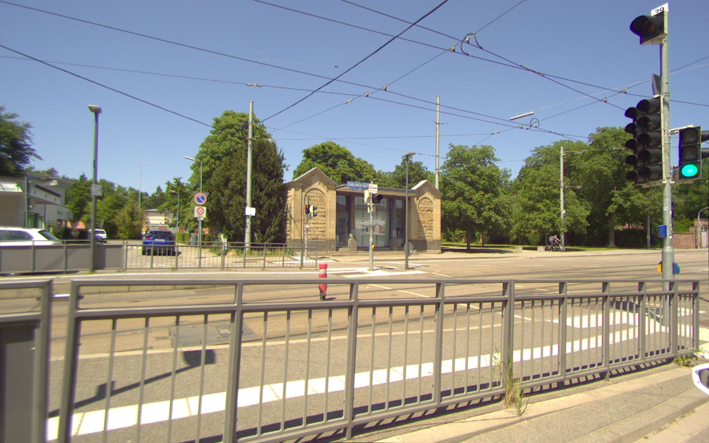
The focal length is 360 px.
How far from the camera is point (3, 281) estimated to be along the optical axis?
307 inches

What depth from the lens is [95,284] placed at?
852cm

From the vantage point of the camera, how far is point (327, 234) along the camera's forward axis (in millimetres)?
23433

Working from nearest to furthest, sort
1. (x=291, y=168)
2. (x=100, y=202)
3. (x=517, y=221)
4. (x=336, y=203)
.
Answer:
(x=336, y=203) < (x=517, y=221) < (x=291, y=168) < (x=100, y=202)

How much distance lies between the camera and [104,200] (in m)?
63.1

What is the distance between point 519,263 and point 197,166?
1173 inches

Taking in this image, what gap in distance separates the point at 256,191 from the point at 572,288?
17466 millimetres

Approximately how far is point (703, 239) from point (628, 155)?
2540 inches

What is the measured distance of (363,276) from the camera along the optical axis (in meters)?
12.0

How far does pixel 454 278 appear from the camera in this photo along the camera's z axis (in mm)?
11730

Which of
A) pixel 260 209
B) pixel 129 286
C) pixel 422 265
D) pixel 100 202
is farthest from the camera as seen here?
pixel 100 202

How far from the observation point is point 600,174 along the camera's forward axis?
4133 centimetres

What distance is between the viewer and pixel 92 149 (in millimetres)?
10675

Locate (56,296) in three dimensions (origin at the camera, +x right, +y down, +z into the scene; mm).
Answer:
(-6407, 1489, 7745)

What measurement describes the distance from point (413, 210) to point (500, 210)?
8.84 m

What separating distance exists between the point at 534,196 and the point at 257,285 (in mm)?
38874

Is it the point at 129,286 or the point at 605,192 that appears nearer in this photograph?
the point at 129,286

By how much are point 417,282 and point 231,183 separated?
1502 centimetres

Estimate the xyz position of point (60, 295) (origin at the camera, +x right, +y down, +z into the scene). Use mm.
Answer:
(-6504, 1497, 7958)

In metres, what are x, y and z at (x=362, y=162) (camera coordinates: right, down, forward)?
(0.59, -7.41, 45.20)

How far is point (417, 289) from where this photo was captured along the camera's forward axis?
9.30 m

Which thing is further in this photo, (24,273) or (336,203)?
(336,203)

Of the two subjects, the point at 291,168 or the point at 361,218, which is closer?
the point at 361,218
